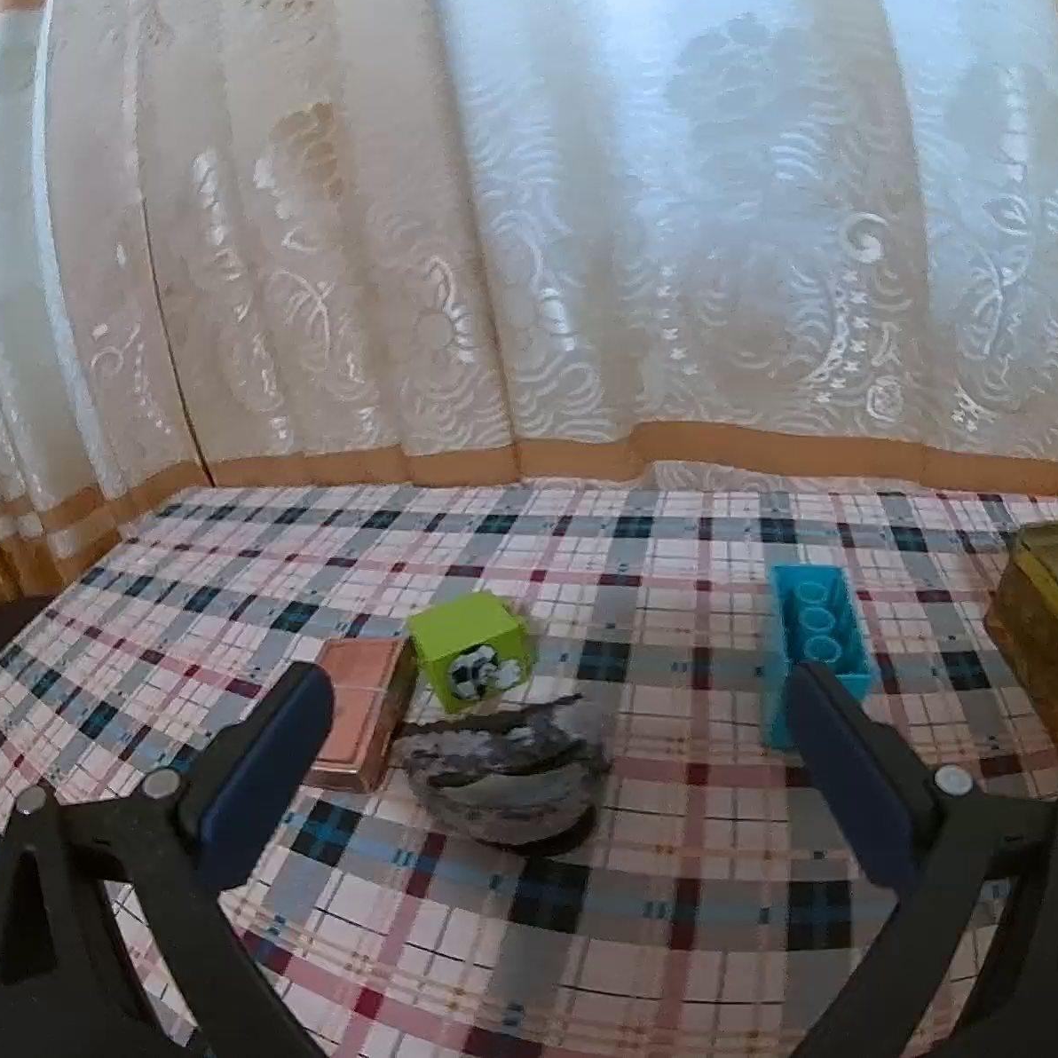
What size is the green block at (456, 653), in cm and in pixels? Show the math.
Real size ≈ 4.4 cm
Endpoints: (420, 669), (525, 626)
Apparent size = sqrt((525 - 420)^2 + (669 - 626)^2) = 113 px
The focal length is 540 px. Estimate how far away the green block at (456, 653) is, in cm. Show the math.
Depth = focal length * real size / apparent size = 540 * 4.4 / 113 = 21.0 cm
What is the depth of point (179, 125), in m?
0.261
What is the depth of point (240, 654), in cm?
24.2
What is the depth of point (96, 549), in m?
0.486
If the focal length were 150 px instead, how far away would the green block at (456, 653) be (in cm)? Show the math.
Depth = focal length * real size / apparent size = 150 * 4.4 / 113 = 5.8 cm
